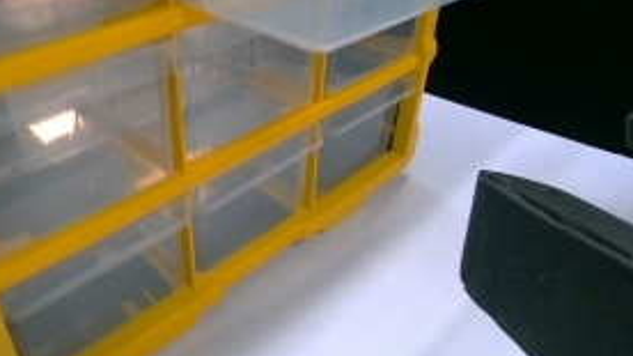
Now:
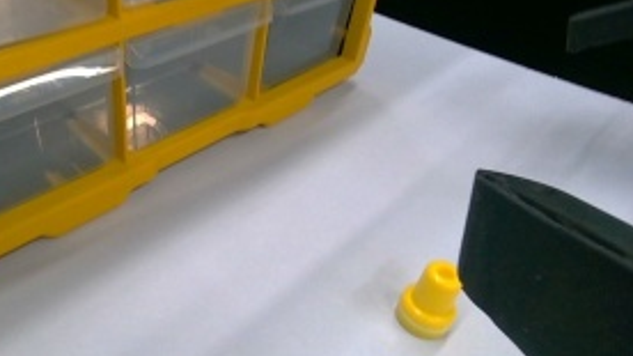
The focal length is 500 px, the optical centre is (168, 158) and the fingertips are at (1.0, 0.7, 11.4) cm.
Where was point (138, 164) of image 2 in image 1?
[206, 289]
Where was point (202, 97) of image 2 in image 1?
[262, 211]
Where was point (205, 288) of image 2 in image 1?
out of view
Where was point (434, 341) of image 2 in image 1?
out of view
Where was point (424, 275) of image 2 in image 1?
out of view
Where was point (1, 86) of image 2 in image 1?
[85, 247]
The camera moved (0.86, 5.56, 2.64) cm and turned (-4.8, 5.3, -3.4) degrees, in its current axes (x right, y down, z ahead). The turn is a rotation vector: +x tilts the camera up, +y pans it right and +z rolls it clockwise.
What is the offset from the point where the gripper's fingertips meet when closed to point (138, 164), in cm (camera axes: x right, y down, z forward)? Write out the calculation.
Match in image 1: (206, 289)
Lens distortion: small
With the camera's turn undone = (206, 289) rotated by (4.8, -5.3, 3.4) degrees = (153, 245)
Parallax in y = 245 - 164 = 81 px
Pixels from centre = 245 - 158 = 87 px
Depth = (focal length · move down - pixels from centre · move ahead) / parallax = (500 · 5.56 - 87 · 2.64) / 81 = (2780 - 229.68) / 81 = 2550.32 / 81 = 31.5 cm
Right of the camera = (x - centre x) · depth / focal length = (138 - 168) · 31.5 / 500 = -1.9 cm
Down from the camera = (y - centre y) · depth / focal length = (164 - 158) · 31.5 / 500 = 0.4 cm
Offset = (right, down, depth) - fingertips = (-1.9, 0.4, 31.5) - (1.0, 0.7, 11.4) = (-2.9, -0.3, 20.1) cm
Would closing now pinch that exact spot? no
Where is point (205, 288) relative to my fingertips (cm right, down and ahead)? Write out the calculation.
Match in image 1: out of view, so can't triangulate
Depth by eye ≈ 27.2 cm
Right of the camera = (x - centre x) · depth / focal length = (205 - 168) · 27.2 / 500 = 2.0 cm
Down from the camera = (y - centre y) · depth / focal length = (288 - 158) · 27.2 / 500 = 7.1 cm
Offset = (right, down, depth) - fingertips = (2.0, 7.1, 27.2) - (1.0, 0.7, 11.4) = (1.0, 6.4, 15.8) cm
Would closing now pinch that exact spot? no
